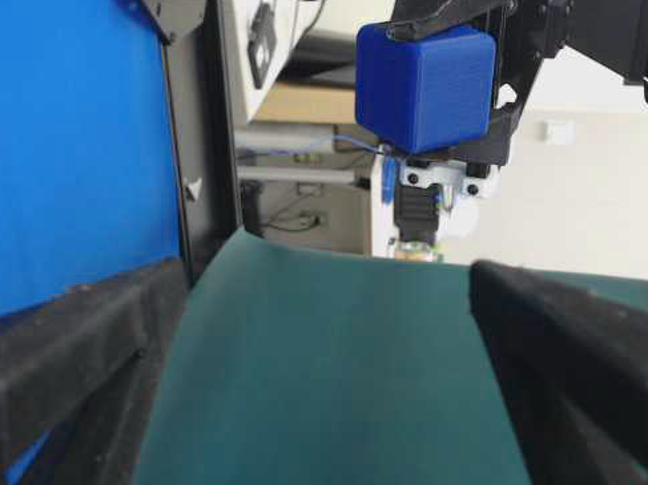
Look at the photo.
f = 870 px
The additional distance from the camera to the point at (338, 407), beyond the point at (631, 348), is 2.2 feet.
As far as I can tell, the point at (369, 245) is 7.8 feet from the camera.
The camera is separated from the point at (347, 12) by 8.6 feet.
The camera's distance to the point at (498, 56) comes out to 1.3 feet.
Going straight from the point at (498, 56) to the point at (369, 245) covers 6.6 feet.
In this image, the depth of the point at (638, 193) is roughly 10.6 feet.
